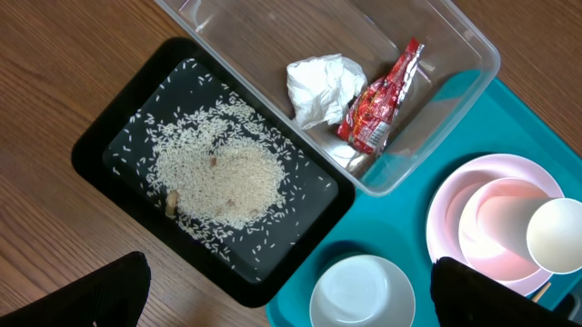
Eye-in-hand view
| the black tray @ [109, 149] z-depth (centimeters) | 34.8 |
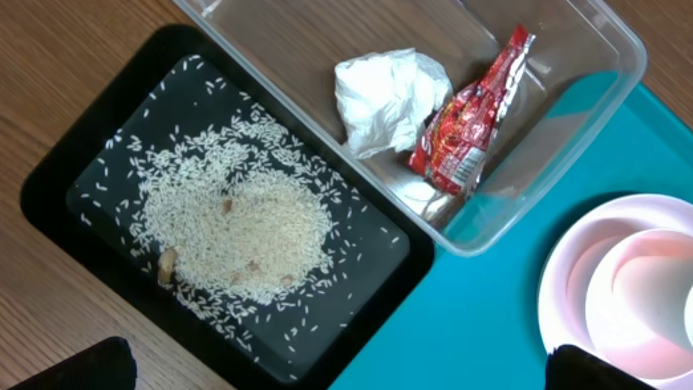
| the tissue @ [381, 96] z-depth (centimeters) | 31.5 |
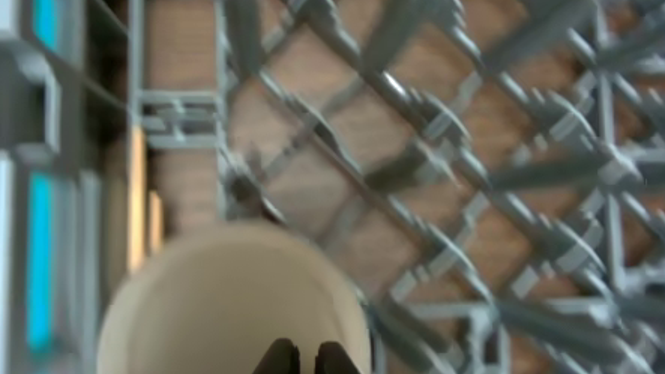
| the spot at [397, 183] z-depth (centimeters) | 21.7 |
